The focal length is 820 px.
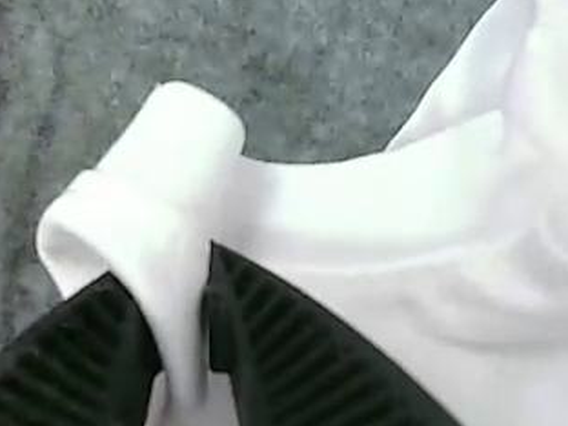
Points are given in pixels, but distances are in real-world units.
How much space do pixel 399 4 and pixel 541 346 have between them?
71 millimetres

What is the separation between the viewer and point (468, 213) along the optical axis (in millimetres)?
150

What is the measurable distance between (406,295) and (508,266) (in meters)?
0.019

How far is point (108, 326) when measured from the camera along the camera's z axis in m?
0.112

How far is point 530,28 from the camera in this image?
0.151m

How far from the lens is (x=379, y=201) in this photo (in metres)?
0.150

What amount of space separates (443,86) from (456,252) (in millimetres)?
34

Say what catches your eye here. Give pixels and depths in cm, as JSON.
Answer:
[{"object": "white shirt", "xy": [550, 243], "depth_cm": 14.9}]

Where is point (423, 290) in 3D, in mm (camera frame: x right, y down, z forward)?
(25, 14, 150)

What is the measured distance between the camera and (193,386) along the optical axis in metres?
0.133

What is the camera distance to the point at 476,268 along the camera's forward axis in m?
0.150

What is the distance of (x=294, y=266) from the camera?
0.149 meters

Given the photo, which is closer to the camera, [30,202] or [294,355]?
[294,355]

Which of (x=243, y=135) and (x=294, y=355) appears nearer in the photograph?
(x=294, y=355)

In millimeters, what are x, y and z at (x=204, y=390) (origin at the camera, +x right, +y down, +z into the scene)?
(-13, 29, 137)

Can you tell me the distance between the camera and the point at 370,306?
15.1cm

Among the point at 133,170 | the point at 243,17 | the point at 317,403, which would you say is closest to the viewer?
the point at 317,403

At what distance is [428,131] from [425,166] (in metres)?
0.010
